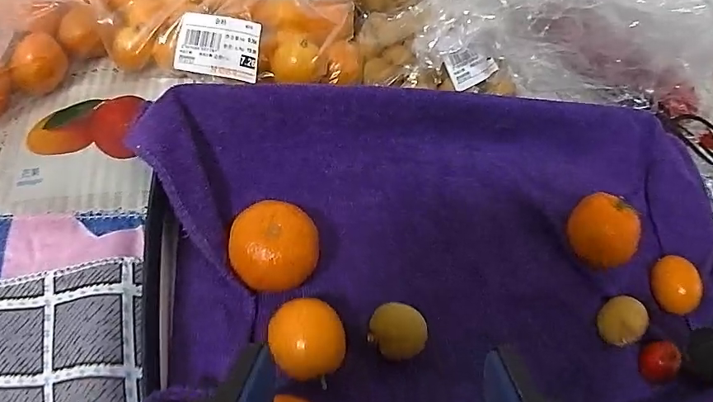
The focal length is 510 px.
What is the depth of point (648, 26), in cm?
27.6
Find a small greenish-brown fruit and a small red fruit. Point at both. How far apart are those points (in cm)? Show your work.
Small greenish-brown fruit: at (398, 330), depth ≈ 21.1 cm
Small red fruit: at (659, 360), depth ≈ 23.4 cm
Gap across the image ≈ 14.4 cm
Depth gap = 23.4 − 21.1 = 2.3 cm
Total distance = √(gap across the image² + depth gap²) = √(14.4² + 2.3²) = 14.6 cm
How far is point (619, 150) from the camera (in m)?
0.319
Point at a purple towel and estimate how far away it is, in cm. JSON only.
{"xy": [439, 203], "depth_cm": 27.7}
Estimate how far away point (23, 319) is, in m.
0.192
